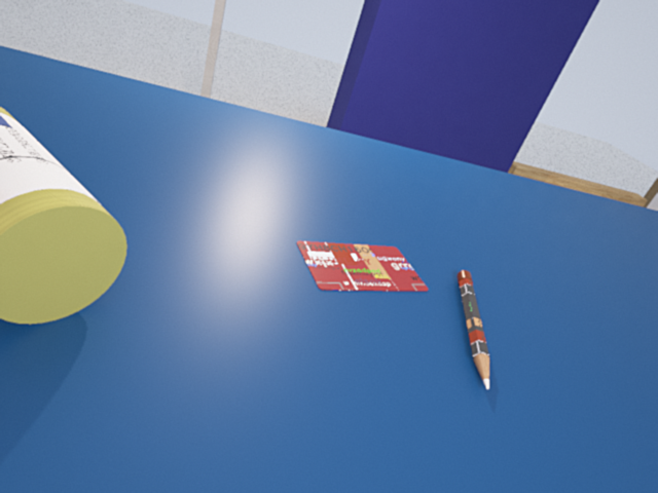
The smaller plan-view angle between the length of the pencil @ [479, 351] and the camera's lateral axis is 82°.
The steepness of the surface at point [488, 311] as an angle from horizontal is 0°.
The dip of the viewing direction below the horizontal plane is 30°.
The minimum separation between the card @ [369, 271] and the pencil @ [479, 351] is 2.4 centimetres.
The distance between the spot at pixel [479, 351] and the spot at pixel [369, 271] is 9.2 centimetres.
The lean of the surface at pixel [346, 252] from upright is 90°.
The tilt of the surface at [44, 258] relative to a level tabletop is 90°.
